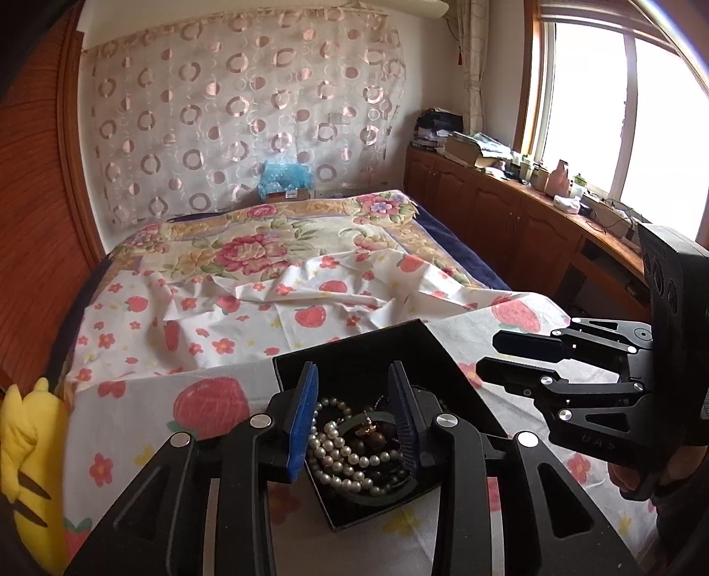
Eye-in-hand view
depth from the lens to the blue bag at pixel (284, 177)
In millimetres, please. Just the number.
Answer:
1716
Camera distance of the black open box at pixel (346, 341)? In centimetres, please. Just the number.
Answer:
20.6
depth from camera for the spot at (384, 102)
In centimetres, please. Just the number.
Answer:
159.2
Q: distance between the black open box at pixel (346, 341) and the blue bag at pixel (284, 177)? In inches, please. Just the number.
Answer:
71.5
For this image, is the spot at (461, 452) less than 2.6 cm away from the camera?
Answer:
No.
